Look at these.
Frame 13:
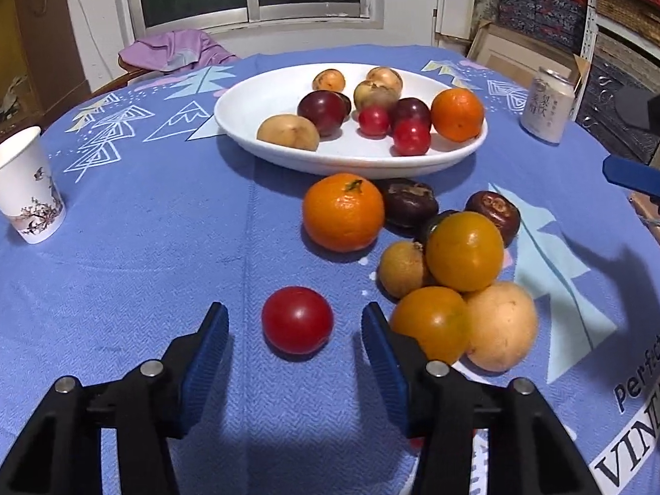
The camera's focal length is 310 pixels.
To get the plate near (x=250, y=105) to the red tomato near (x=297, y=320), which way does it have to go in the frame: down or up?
Down.
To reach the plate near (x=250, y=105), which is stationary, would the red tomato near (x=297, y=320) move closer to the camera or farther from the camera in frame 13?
Farther.
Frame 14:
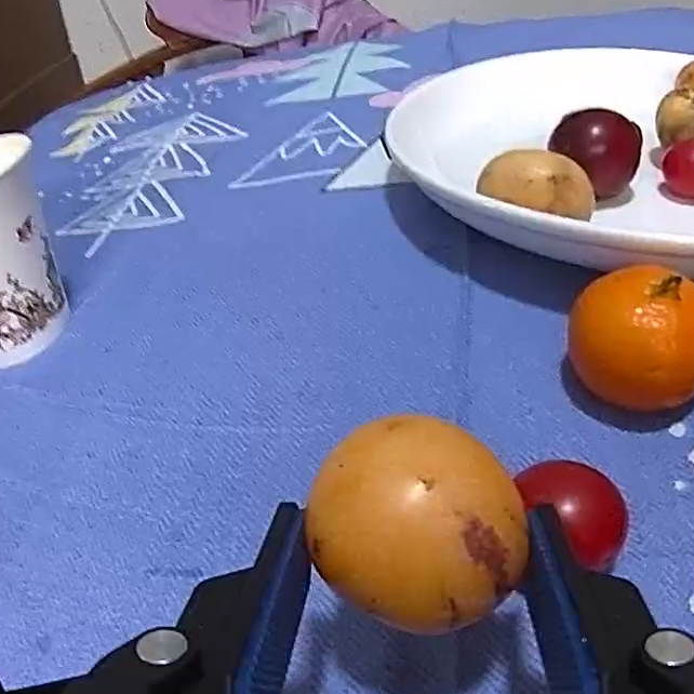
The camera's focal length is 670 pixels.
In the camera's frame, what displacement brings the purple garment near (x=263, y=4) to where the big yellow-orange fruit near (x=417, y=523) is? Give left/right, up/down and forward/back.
25.0 centimeters right, then 61.3 centimeters down, then 87.3 centimeters back.
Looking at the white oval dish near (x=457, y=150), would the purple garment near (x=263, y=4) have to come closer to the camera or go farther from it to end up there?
Closer.
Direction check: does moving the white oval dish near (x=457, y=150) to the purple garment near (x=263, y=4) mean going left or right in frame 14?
Left.
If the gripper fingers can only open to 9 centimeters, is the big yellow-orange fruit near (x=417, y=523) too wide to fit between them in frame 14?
No.
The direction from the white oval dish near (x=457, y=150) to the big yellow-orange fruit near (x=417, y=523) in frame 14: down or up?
Down.
